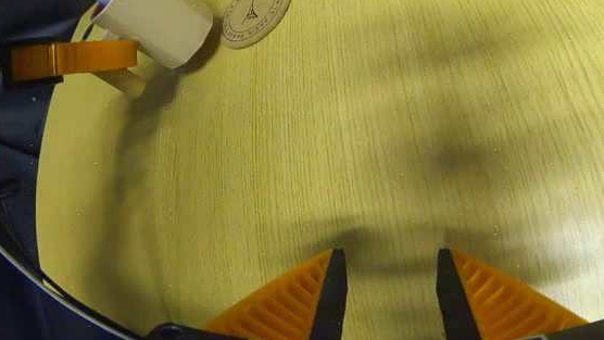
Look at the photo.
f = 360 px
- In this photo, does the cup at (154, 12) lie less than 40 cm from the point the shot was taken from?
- Yes
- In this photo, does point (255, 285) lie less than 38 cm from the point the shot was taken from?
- Yes
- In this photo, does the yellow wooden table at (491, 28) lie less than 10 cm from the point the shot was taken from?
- No
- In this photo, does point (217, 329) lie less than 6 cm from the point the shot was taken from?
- No
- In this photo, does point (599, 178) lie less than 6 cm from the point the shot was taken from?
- No
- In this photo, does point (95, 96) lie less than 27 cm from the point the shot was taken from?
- No
